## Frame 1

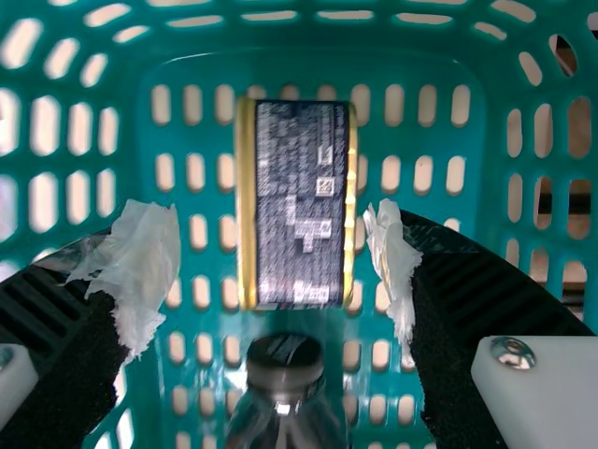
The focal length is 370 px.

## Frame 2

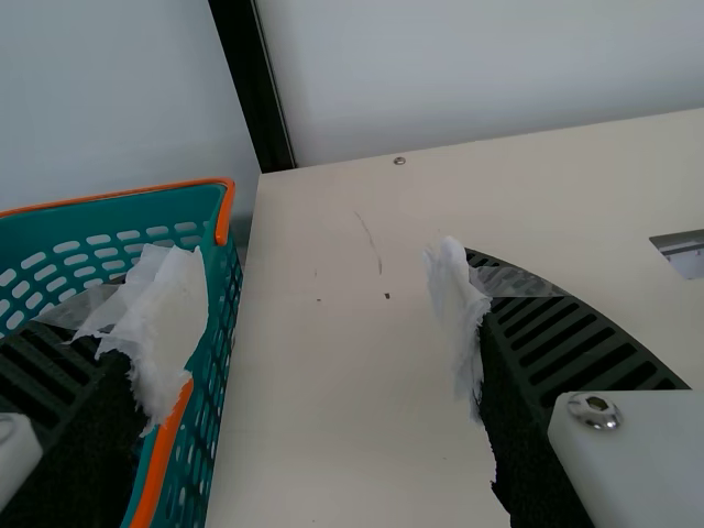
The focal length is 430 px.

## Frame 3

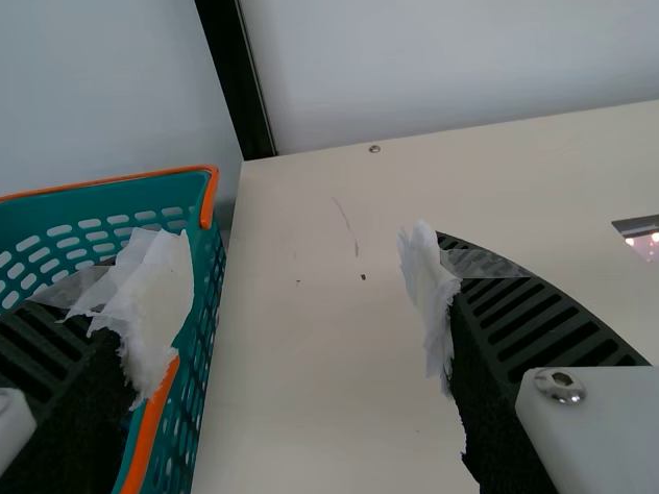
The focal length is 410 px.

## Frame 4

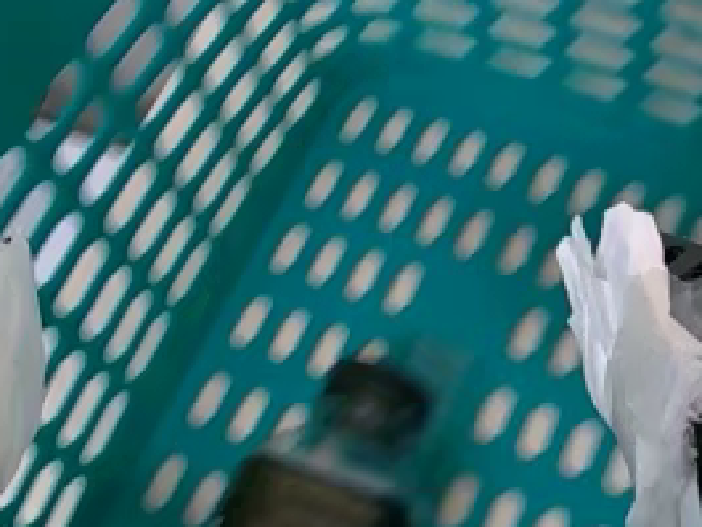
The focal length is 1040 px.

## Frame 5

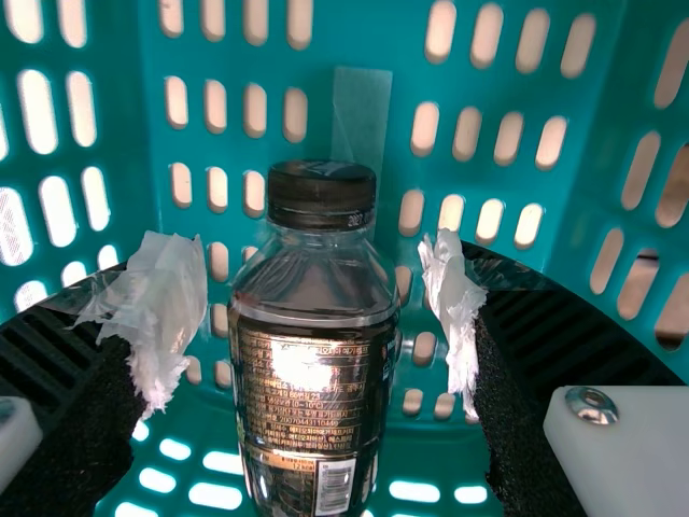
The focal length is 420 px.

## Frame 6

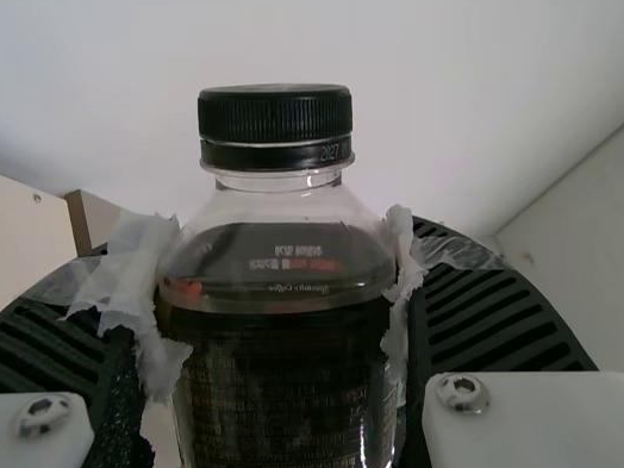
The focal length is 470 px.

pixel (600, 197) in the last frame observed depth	123.6 centimetres
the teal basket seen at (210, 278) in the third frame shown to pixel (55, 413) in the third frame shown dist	27.0 centimetres
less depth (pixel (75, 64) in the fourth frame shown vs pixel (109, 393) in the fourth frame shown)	pixel (75, 64) in the fourth frame shown
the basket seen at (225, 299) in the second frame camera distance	33.6 centimetres
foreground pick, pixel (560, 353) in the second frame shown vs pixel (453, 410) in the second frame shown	pixel (560, 353) in the second frame shown
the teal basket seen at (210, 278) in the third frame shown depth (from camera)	33.6 centimetres
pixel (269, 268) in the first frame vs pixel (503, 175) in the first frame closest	pixel (269, 268) in the first frame
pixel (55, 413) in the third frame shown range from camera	7.1 centimetres
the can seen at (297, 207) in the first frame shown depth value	15.5 centimetres
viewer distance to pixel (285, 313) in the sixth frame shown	9.0 centimetres
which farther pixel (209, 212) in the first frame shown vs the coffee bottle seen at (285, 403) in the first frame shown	pixel (209, 212) in the first frame shown
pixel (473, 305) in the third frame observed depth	9.2 centimetres
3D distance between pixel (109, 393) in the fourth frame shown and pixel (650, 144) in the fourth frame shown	25.1 centimetres
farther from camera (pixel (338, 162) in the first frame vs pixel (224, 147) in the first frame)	pixel (224, 147) in the first frame
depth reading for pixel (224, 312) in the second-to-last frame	22.9 centimetres
